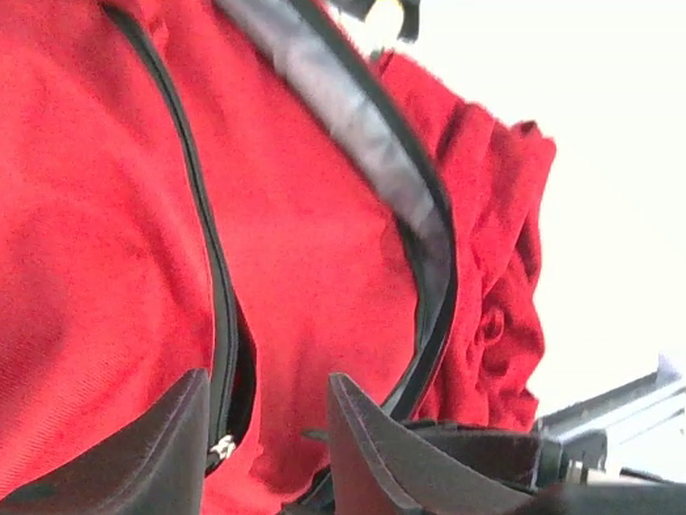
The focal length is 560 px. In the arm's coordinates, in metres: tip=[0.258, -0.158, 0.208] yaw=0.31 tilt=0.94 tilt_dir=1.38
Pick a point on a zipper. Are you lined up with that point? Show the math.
Zipper: pixel (224, 351)
Where the gripper would land if lowered vertically: (152, 342)
Gap right in the picture ≈ 0.024 m
Gap up in the picture ≈ -0.004 m
Picture right, in the arm's axes = (cos(yaw), sin(yaw)) = (cos(0.31), sin(0.31)) = (0.952, 0.305)
Picture up, in the arm's axes = (-sin(yaw), cos(yaw)) = (-0.305, 0.952)
Move = gap right × picture right + gap up × picture up = 0.024 × (0.952, 0.305) + (-0.004) × (-0.305, 0.952) = (0.024, 0.004) m
Goal = tip + move = (0.258, -0.158) + (0.024, 0.004) = (0.282, -0.154) m
Distance to move = √(0.024² + 0.004²) = 0.024 m
Lined up (within 0.02 m)? 0.024 ≥ 0.02, so no
